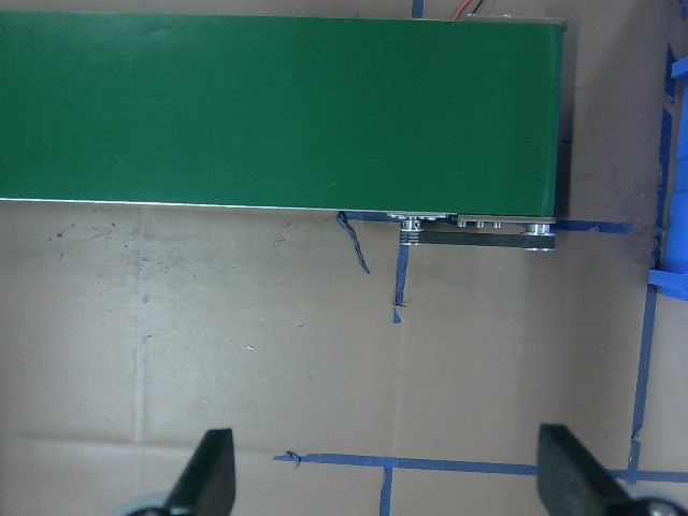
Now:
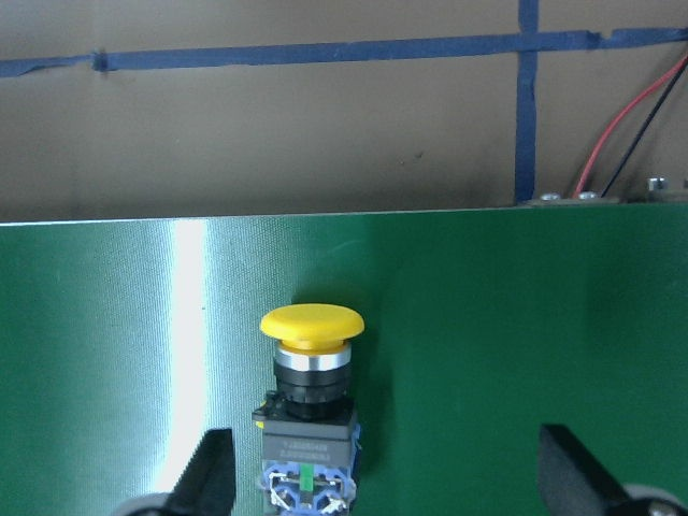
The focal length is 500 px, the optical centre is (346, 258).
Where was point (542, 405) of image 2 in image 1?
[410, 127]
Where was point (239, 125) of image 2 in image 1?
out of view
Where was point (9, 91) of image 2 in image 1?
out of view
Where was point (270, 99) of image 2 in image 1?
out of view
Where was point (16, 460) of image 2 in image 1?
[116, 156]
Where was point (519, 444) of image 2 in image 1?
[398, 147]
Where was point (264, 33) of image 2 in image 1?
out of view
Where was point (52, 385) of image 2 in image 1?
[142, 112]
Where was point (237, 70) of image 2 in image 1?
out of view
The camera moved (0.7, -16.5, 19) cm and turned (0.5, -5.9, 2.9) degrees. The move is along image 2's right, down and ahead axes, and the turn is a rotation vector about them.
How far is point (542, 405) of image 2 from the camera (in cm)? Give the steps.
Match in image 1: (410, 127)
Lens distortion: small
Without the rotation = (410, 127) rotated by (-0.5, 5.9, -2.9) degrees = (456, 125)
Parallax in y = 125 - 405 = -280 px
Pixels from centre = 125 - 258 = -133 px
Depth = (focal length * move down - pixels from centre * move ahead) / parallax = (500 * (-16.5) - (-133) * 19) / (-280) = (-8250 - (-2527)) / (-280) = -5723 / (-280) = 20.4 cm
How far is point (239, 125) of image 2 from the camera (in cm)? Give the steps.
Match in image 1: out of view, so can't triangulate
Depth by eye ≈ 28.1 cm
